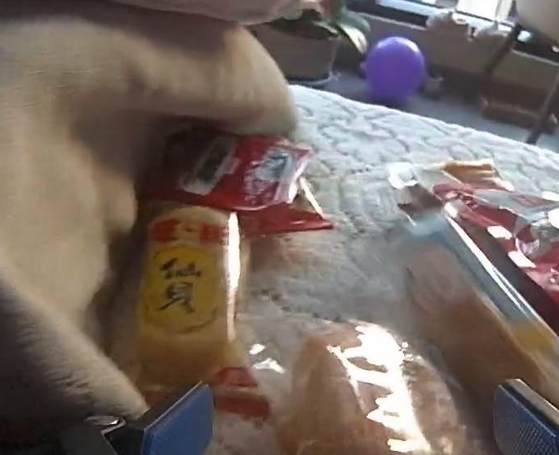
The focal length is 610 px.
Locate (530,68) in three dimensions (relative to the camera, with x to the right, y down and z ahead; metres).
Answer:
(0.856, -0.560, 1.942)

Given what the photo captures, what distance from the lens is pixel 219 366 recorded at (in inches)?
7.62

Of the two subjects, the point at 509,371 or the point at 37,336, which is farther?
the point at 509,371

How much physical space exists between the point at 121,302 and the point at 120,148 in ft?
0.179

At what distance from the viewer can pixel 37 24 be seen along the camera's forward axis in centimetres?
13.8

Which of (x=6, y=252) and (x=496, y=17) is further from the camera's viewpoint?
(x=496, y=17)

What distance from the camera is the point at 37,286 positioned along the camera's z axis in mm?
149

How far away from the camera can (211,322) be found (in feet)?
0.668

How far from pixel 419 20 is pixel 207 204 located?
198.8 cm

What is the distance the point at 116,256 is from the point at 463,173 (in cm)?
20.4

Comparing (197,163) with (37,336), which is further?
(197,163)

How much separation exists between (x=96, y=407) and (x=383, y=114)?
1.165 ft

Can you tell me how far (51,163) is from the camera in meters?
0.148

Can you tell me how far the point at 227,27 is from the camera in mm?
237

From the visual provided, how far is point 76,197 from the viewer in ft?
0.570

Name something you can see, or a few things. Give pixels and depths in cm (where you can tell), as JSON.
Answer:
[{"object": "clear bag", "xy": [390, 423]}, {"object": "yellow snack pack", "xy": [190, 301], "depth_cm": 20.9}, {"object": "red snack pack", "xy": [251, 178], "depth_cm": 28.0}]

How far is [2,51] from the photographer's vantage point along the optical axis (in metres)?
0.125

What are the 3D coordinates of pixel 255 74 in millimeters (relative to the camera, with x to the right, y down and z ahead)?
(-12, -69, 272)
